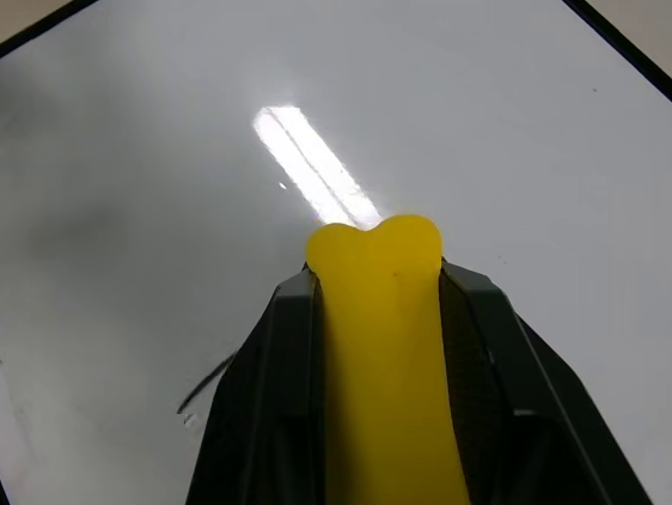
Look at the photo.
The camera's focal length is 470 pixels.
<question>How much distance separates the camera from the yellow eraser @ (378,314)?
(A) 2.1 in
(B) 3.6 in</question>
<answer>(B)</answer>
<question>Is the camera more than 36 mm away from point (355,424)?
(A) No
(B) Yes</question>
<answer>(B)</answer>
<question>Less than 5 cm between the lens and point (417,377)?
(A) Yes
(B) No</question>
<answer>(B)</answer>
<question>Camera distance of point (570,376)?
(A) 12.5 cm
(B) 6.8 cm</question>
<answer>(B)</answer>
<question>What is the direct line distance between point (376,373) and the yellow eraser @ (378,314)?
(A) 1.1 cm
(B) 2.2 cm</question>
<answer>(A)</answer>
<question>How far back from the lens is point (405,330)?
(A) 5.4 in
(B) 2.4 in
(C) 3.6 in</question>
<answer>(C)</answer>
